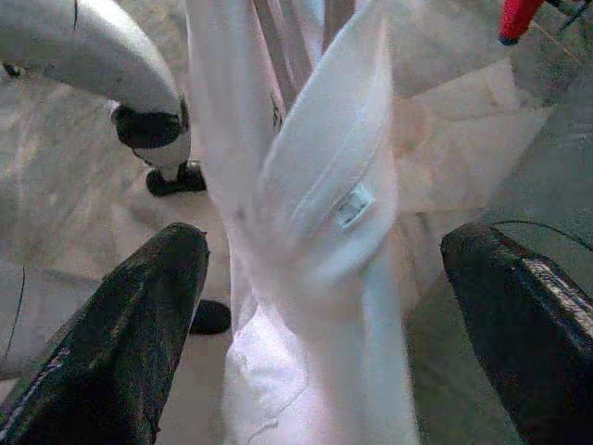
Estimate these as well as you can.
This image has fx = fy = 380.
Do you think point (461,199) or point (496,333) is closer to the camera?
point (496,333)

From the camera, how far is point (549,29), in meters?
about 0.969 m

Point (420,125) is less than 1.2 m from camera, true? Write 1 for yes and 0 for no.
1

